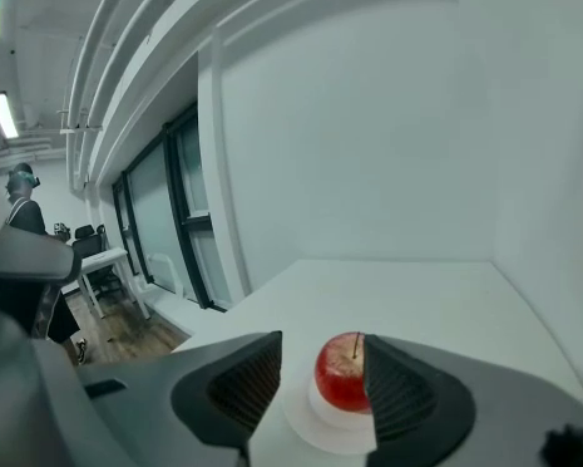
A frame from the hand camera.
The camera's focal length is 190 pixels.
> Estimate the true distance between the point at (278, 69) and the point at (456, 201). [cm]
71.9 centimeters or so.
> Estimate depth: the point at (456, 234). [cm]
It's roughly 39.9 centimeters from the lens.
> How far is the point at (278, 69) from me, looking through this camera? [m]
The depth is 0.559 meters.
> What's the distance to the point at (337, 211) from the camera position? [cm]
It's about 57.2 centimeters away.
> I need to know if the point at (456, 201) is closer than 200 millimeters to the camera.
no
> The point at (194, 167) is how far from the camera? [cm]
It's 138.8 centimeters away.
